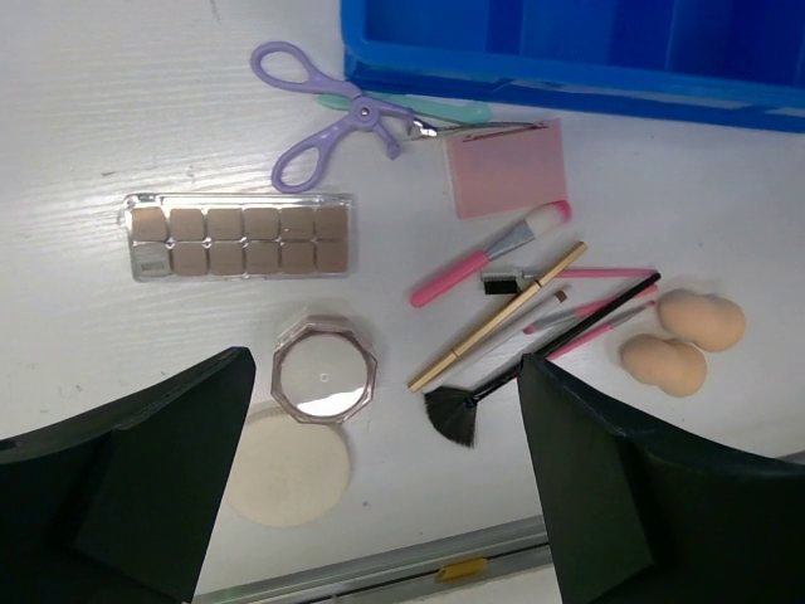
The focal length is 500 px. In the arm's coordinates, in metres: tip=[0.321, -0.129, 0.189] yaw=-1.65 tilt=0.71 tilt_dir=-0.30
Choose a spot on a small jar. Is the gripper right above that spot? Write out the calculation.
Small jar: pixel (325, 364)
Where the gripper would land: (344, 281)
Gap right in the picture ~ -0.014 m
Gap up in the picture ~ -0.047 m
Picture right, in the arm's axes = (cos(yaw), sin(yaw)) = (cos(-1.65), sin(-1.65)) = (-0.079, -0.997)
Picture up, in the arm's axes = (-sin(yaw), cos(yaw)) = (0.997, -0.079)
Move = gap right * picture right + gap up * picture up = -0.014 * (-0.079, -0.997) + (-0.047) * (0.997, -0.079) = (-0.046, 0.018) m
Goal = tip + move = (0.321, -0.129) + (-0.046, 0.018) = (0.275, -0.111) m
Distance to move = sqrt((-0.046)**2 + 0.018**2) = 0.049 m
Lined up (within 0.02 m)? 0.049 >= 0.02, so no
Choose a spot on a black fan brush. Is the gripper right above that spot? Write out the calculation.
Black fan brush: pixel (448, 405)
Where the gripper would land: (344, 281)
Gap right in the picture ~ 0.071 m
Gap up in the picture ~ -0.090 m
Picture right, in the arm's axes = (cos(yaw), sin(yaw)) = (cos(-1.65), sin(-1.65)) = (-0.079, -0.997)
Picture up, in the arm's axes = (-sin(yaw), cos(yaw)) = (0.997, -0.079)
Move = gap right * picture right + gap up * picture up = 0.071 * (-0.079, -0.997) + (-0.090) * (0.997, -0.079) = (-0.095, -0.064) m
Goal = tip + move = (0.321, -0.129) + (-0.095, -0.064) = (0.226, -0.193) m
Distance to move = sqrt((-0.095)**2 + (-0.064)**2) = 0.115 m
Lined up (within 0.02 m)? 0.115 >= 0.02, so no
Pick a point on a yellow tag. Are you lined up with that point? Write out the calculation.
Yellow tag: pixel (462, 569)
Where the gripper would land: (344, 281)
Gap right in the picture ~ 0.089 m
Gap up in the picture ~ -0.234 m
Picture right, in the arm's axes = (cos(yaw), sin(yaw)) = (cos(-1.65), sin(-1.65)) = (-0.079, -0.997)
Picture up, in the arm's axes = (-sin(yaw), cos(yaw)) = (0.997, -0.079)
Move = gap right * picture right + gap up * picture up = 0.089 * (-0.079, -0.997) + (-0.234) * (0.997, -0.079) = (-0.240, -0.070) m
Goal = tip + move = (0.321, -0.129) + (-0.240, -0.070) = (0.081, -0.199) m
Distance to move = sqrt((-0.240)**2 + (-0.070)**2) = 0.250 m
Lined up (within 0.02 m)? 0.250 >= 0.02, so no
